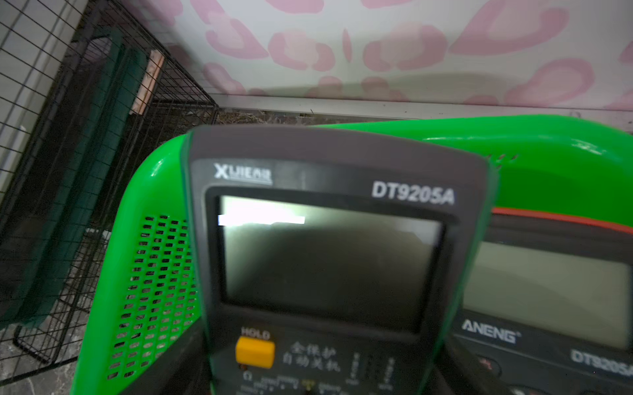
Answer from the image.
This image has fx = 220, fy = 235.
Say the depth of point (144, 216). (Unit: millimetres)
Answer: 204
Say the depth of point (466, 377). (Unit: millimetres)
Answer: 65
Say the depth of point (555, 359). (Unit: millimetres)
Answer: 102
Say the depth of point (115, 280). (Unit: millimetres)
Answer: 187
